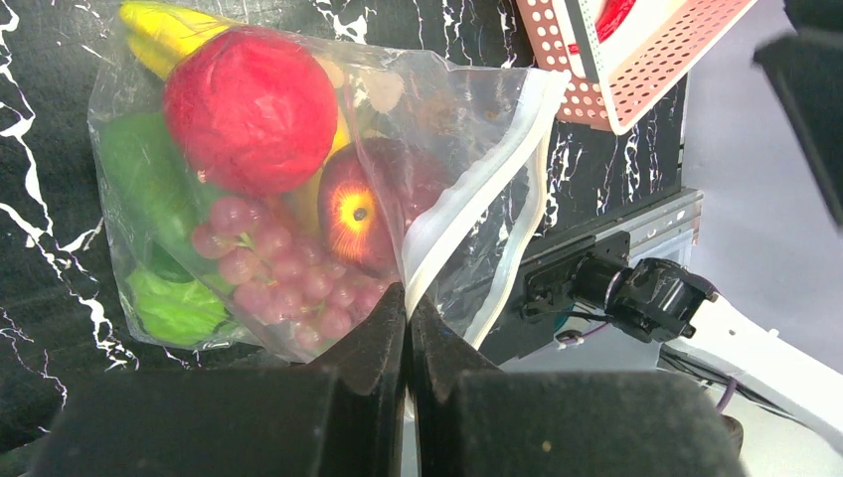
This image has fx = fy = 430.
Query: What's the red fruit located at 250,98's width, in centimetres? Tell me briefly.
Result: About 7.4 cm, judging by the image.
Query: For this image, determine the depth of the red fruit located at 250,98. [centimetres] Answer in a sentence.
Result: It's 18.2 cm away.
